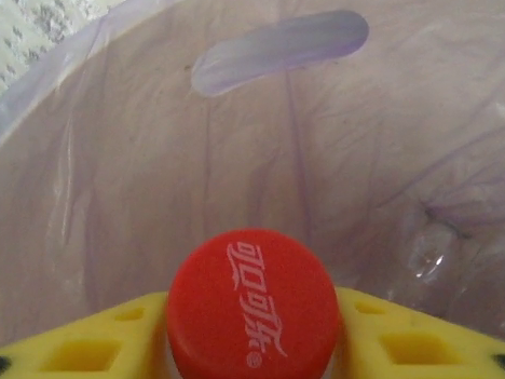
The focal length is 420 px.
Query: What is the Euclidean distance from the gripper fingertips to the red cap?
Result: 0.021 m
